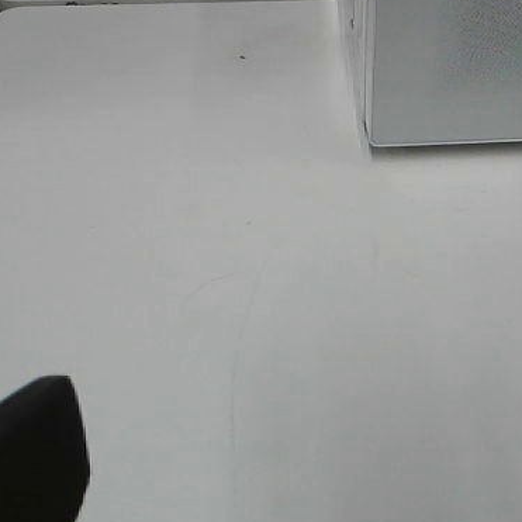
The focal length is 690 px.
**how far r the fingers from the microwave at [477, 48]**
around 40.4 centimetres

